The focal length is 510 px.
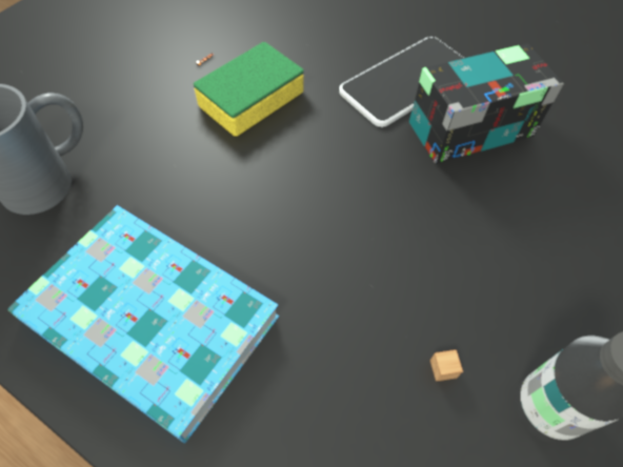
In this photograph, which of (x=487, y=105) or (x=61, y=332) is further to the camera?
(x=487, y=105)

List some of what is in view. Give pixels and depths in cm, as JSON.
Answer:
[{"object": "sponge", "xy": [248, 87], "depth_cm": 54.4}, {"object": "cube", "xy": [446, 365], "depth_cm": 40.4}, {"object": "bottle", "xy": [586, 386], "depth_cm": 31.6}, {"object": "phone", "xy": [395, 81], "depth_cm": 59.0}]

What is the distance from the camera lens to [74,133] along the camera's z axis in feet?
1.641

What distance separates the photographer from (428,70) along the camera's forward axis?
50.0cm

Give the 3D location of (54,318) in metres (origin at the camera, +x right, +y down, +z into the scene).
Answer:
(-0.206, 0.068, 0.412)

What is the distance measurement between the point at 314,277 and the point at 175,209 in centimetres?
15.3

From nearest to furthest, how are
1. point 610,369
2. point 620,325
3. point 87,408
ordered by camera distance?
point 610,369, point 87,408, point 620,325

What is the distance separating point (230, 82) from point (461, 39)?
0.306 metres

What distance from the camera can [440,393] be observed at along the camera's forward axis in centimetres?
40.9

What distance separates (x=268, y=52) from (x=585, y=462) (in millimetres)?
495

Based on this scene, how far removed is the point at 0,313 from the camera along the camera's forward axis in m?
0.439

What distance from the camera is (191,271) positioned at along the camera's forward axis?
17.17 inches

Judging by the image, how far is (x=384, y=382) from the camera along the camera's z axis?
0.414m

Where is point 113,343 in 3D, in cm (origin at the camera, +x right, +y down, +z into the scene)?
(-15.5, 8.6, 40.2)

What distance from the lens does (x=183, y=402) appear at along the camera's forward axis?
1.243 ft

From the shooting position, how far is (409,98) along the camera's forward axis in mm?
576

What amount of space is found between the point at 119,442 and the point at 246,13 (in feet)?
1.728
